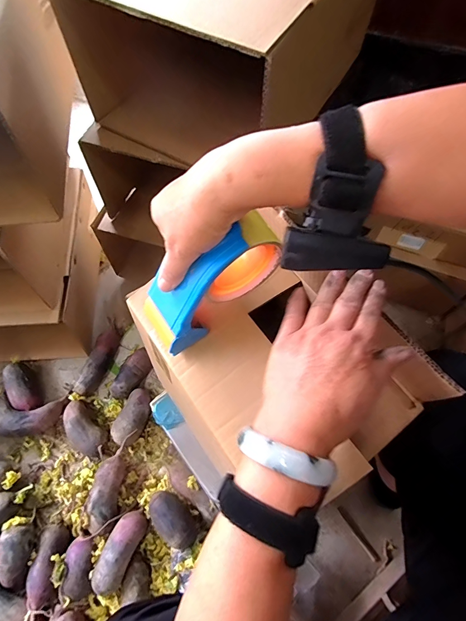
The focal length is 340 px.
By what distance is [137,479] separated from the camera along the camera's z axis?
2.218 ft

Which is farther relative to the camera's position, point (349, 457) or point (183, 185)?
point (349, 457)

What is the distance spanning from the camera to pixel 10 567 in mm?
567

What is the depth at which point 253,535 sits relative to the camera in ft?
0.68

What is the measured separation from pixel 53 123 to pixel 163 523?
67.8cm

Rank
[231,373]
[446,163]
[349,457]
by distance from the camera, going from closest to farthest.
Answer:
[446,163] < [349,457] < [231,373]

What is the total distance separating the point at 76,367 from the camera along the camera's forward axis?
0.80m

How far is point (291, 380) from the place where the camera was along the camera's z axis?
25.7 centimetres

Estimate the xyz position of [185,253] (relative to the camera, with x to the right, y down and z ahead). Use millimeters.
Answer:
(-38, -45, 266)

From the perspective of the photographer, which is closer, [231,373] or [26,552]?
[231,373]

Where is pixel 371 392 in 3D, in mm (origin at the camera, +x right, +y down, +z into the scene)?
(102, 61, 252)

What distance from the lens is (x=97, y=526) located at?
0.60 m

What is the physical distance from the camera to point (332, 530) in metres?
0.66

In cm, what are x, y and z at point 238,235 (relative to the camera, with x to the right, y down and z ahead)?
(0.4, -6.0, 27.7)

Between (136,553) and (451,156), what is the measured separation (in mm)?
741

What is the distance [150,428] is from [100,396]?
0.469ft

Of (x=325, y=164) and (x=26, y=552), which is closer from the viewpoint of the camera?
(x=325, y=164)

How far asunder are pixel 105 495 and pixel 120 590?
0.16 m

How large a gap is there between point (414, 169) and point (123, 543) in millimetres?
697

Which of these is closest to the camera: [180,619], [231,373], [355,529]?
[180,619]

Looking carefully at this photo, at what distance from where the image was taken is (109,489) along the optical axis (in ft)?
2.07

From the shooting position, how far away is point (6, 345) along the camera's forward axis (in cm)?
81.6

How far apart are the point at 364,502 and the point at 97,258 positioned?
0.87 metres
